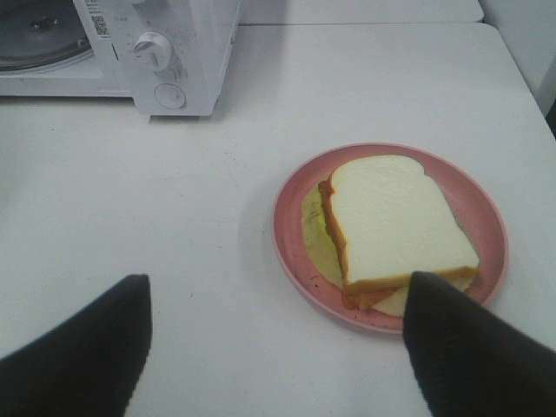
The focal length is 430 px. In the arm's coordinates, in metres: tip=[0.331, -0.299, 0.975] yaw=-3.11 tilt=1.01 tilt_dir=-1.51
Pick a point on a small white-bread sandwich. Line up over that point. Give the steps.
Small white-bread sandwich: pixel (390, 226)
Going straight down, the gripper lands: below the image
Error right in the image ≈ 0.093 m
Error up in the image ≈ 0.151 m
Image right, in the arm's axes = (cos(yaw), sin(yaw)) = (cos(-3.11), sin(-3.11)) = (-1.000, -0.032)
Image up, in the arm's axes = (-sin(yaw), cos(yaw)) = (0.032, -1.000)
Move = error right × image right + error up × image up = 0.093 × (-1.000, -0.032) + 0.151 × (0.032, -1.000) = (-0.088, -0.154) m
Goal = tip + move = (0.331, -0.299) + (-0.088, -0.154) = (0.243, -0.453) m
Distance to move = √((-0.088)² + (-0.154)²) = 0.177 m
Lined up to begin with (within 0.02 m)? 0.177 ≥ 0.02, so no
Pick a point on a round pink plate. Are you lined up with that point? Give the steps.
Round pink plate: pixel (291, 229)
Going straight down, the gripper lands: below the image
Error right in the image ≈ 0.010 m
Error up in the image ≈ 0.176 m
Image right, in the arm's axes = (cos(yaw), sin(yaw)) = (cos(-3.11), sin(-3.11)) = (-1.000, -0.032)
Image up, in the arm's axes = (-sin(yaw), cos(yaw)) = (0.032, -1.000)
Move = error right × image right + error up × image up = 0.010 × (-1.000, -0.032) + 0.176 × (0.032, -1.000) = (-0.004, -0.176) m
Goal = tip + move = (0.331, -0.299) + (-0.004, -0.176) = (0.327, -0.475) m
Distance to move = √((-0.004)² + (-0.176)²) = 0.176 m
Lined up (within 0.02 m)? 0.176 ≥ 0.02, so no
